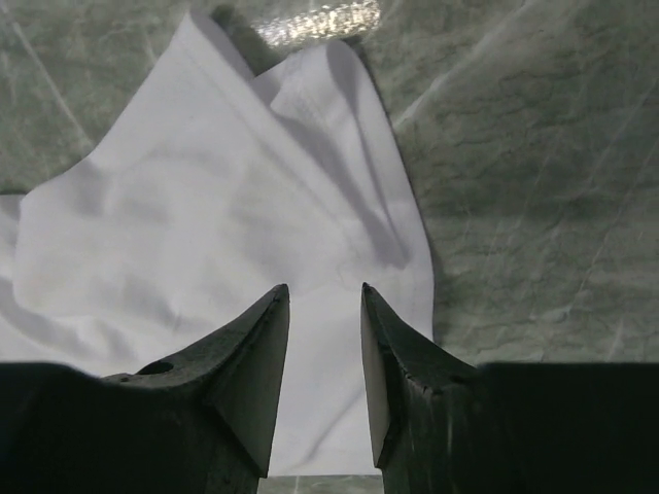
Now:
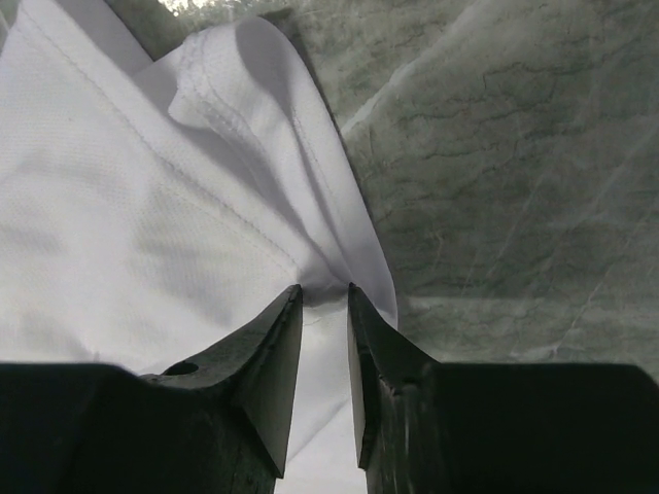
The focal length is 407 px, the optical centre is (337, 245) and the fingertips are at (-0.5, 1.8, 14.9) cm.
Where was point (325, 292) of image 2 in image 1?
[374, 259]
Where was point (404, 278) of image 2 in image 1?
[439, 247]
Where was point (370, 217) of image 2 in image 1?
[413, 194]
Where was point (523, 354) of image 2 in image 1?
[541, 316]
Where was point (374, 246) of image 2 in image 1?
[415, 219]
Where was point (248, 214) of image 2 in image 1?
[318, 190]
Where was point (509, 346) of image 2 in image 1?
[528, 309]
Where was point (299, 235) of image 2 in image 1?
[354, 210]
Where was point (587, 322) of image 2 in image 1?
[593, 284]
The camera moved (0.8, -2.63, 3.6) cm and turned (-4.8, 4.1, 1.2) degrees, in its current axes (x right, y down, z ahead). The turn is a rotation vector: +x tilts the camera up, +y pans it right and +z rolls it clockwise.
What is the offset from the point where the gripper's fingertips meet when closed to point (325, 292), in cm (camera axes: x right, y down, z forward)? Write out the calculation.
In image 1: (374, 259)
Lens distortion: small
With the camera's turn undone = (374, 259) rotated by (4.8, -4.1, -1.2) degrees = (345, 224)
Parallax in y = 224 − 292 = -68 px
Pixels from centre = 224 − 245 = -21 px
Depth = (focal length × move down − pixels from centre × move ahead) / parallax = (407 × (-2.63) − (-21) × 3.6) / (-68) = (-1070.41 − (-75.6)) / (-68) = -994.81 / (-68) = 14.6 cm
Right of the camera = (x − centre x) × depth / focal length = (325 − 337) × 14.6 / 407 = -0.4 cm
Down from the camera = (y − centre y) × depth / focal length = (292 − 245) × 14.6 / 407 = 1.7 cm
From the fingertips = (right, down, depth) − fingertips = (-0.4, 1.7, 14.6) − (-0.5, 1.8, 14.9) = (0.1, -0.1, -0.3) cm
Between the fingers? yes
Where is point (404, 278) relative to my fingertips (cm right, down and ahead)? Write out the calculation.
In image 1: (439, 247)
Lens distortion: small
With the camera's turn undone = (439, 247) rotated by (4.8, -4.1, -1.2) degrees = (408, 211)
Parallax in y = 211 − 278 = -67 px
Pixels from centre = 211 − 245 = -34 px
Depth = (focal length × move down − pixels from centre × move ahead) / parallax = (407 × (-2.63) − (-34) × 3.6) / (-67) = (-1070.41 − (-122.4)) / (-67) = -948.01 / (-67) = 14.1 cm
Right of the camera = (x − centre x) × depth / focal length = (404 − 337) × 14.1 / 407 = 2.3 cm
Down from the camera = (y − centre y) × depth / focal length = (278 − 245) × 14.1 / 407 = 1.1 cm
From the fingertips = (right, down, depth) − fingertips = (2.3, 1.1, 14.1) − (-0.5, 1.8, 14.9) = (2.8, -0.7, -0.8) cm
Between the fingers? maybe
